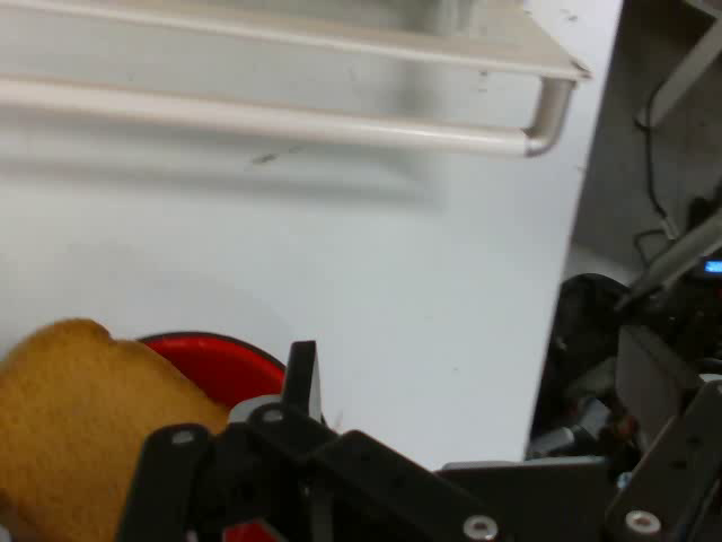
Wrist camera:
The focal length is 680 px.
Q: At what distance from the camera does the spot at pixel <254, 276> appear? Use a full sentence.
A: The spot at pixel <254, 276> sits 48.3 cm from the camera.
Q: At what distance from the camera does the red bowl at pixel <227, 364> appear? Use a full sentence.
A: The red bowl at pixel <227, 364> sits 36.6 cm from the camera.
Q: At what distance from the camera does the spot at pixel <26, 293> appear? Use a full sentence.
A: The spot at pixel <26, 293> sits 45.1 cm from the camera.
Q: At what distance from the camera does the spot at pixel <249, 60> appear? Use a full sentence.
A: The spot at pixel <249, 60> sits 45.7 cm from the camera.
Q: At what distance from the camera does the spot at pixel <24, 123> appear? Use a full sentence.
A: The spot at pixel <24, 123> sits 43.2 cm from the camera.
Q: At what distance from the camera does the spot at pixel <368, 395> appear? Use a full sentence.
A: The spot at pixel <368, 395> sits 52.4 cm from the camera.
